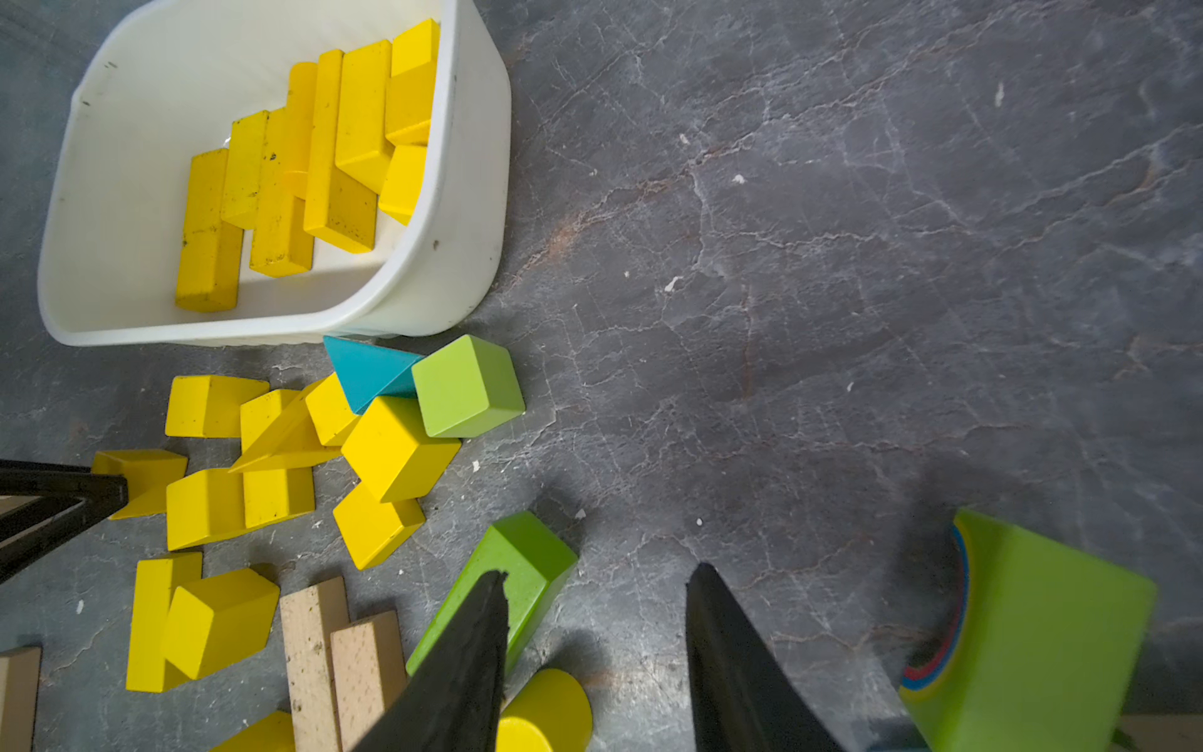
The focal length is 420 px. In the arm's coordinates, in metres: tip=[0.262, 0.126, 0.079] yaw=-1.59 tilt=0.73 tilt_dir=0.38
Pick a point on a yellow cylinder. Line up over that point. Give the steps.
Yellow cylinder: pixel (549, 716)
Going straight down, the gripper lands at: (654, 544)
Gap right in the image ≈ -0.032 m
Gap up in the image ≈ -0.050 m
Image right, in the arm's axes = (cos(yaw), sin(yaw)) = (cos(-1.59), sin(-1.59)) = (-0.019, -1.000)
Image up, in the arm's axes = (-sin(yaw), cos(yaw)) = (1.000, -0.019)
Move = gap right × image right + gap up × image up = -0.032 × (-0.019, -1.000) + (-0.050) × (1.000, -0.019) = (-0.049, 0.033) m
New position = tip + move = (0.262, 0.126) + (-0.049, 0.033) = (0.213, 0.159) m
Length of the move = √((-0.049)² + 0.033²) = 0.059 m
Already lined up (within 0.02 m)? 0.059 ≥ 0.02, so no
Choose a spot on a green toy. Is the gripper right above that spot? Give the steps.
Green toy: pixel (1025, 677)
Going straight down, the gripper lands at: (654, 544)
Gap right in the image ≈ 0.094 m
Gap up in the image ≈ -0.016 m
Image right, in the arm's axes = (cos(yaw), sin(yaw)) = (cos(-1.59), sin(-1.59)) = (-0.019, -1.000)
Image up, in the arm's axes = (-sin(yaw), cos(yaw)) = (1.000, -0.019)
Move = gap right × image right + gap up × image up = 0.094 × (-0.019, -1.000) + (-0.016) × (1.000, -0.019) = (-0.018, -0.094) m
New position = tip + move = (0.262, 0.126) + (-0.018, -0.094) = (0.244, 0.032) m
Length of the move = √((-0.018)² + (-0.094)²) = 0.096 m
Lined up (within 0.02 m)? 0.096 ≥ 0.02, so no
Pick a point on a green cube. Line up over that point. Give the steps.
Green cube: pixel (470, 395)
Going straight down, the gripper lands at: (654, 544)
Gap right in the image ≈ -0.064 m
Gap up in the image ≈ 0.052 m
Image right, in the arm's axes = (cos(yaw), sin(yaw)) = (cos(-1.59), sin(-1.59)) = (-0.019, -1.000)
Image up, in the arm's axes = (-sin(yaw), cos(yaw)) = (1.000, -0.019)
Move = gap right × image right + gap up × image up = -0.064 × (-0.019, -1.000) + 0.052 × (1.000, -0.019) = (0.053, 0.063) m
New position = tip + move = (0.262, 0.126) + (0.053, 0.063) = (0.315, 0.189) m
Length of the move = √(0.053² + 0.063²) = 0.082 m
Already lined up (within 0.02 m)? 0.082 ≥ 0.02, so no
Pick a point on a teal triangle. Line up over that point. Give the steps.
Teal triangle: pixel (369, 366)
Going straight down, the gripper lands at: (654, 544)
Gap right in the image ≈ -0.115 m
Gap up in the image ≈ 0.065 m
Image right, in the arm's axes = (cos(yaw), sin(yaw)) = (cos(-1.59), sin(-1.59)) = (-0.019, -1.000)
Image up, in the arm's axes = (-sin(yaw), cos(yaw)) = (1.000, -0.019)
Move = gap right × image right + gap up × image up = -0.115 × (-0.019, -1.000) + 0.065 × (1.000, -0.019) = (0.067, 0.114) m
New position = tip + move = (0.262, 0.126) + (0.067, 0.114) = (0.329, 0.240) m
Length of the move = √(0.067² + 0.114²) = 0.132 m
Already lined up (within 0.02 m)? 0.132 ≥ 0.02, so no
